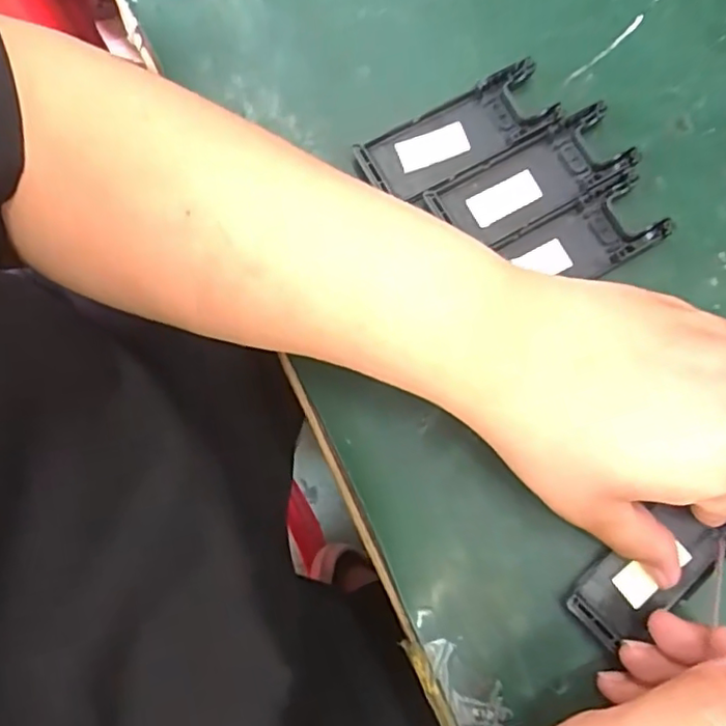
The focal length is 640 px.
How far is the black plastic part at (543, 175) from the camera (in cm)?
31.7
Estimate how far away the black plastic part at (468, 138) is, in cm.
32.1
